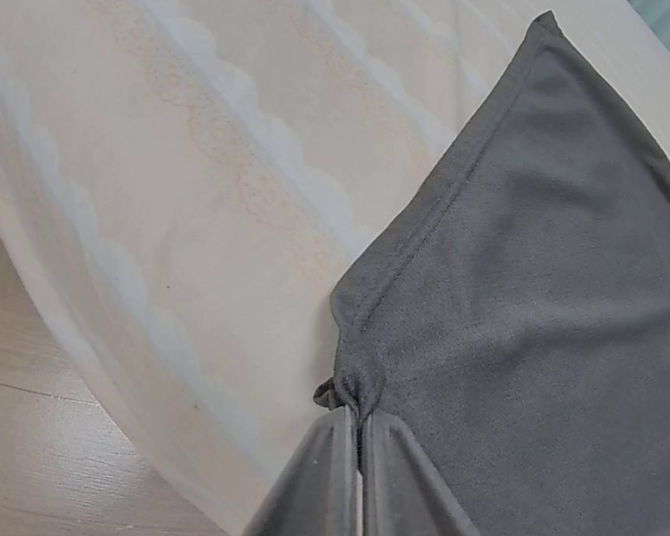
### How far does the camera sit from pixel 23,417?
Somewhere near 393 millimetres.

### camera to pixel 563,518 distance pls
About 136 millimetres from the camera.

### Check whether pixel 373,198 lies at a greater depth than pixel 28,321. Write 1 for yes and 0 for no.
0

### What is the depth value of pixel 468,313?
Approximately 149 millimetres.

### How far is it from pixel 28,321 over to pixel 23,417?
I'd say 114 millimetres.

